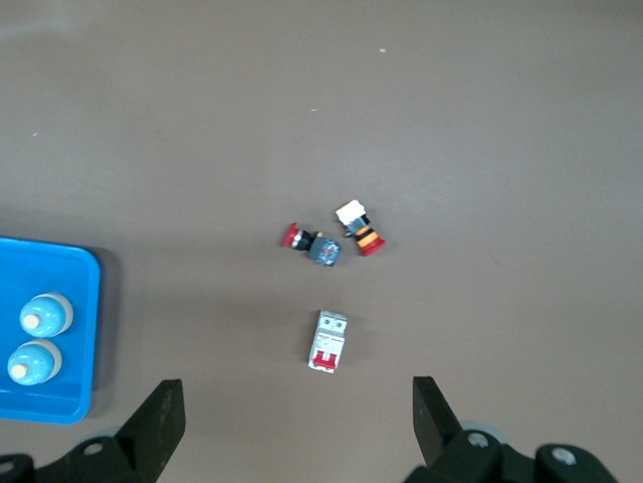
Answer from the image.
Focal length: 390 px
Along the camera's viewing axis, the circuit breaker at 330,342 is 0.52 metres out.
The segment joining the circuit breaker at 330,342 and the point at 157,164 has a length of 0.35 metres.
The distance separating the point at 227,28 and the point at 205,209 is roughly 0.26 metres.
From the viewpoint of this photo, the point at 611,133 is 0.56 metres away.
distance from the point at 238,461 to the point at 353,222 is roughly 0.41 metres
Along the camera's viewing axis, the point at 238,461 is 0.60 metres out.
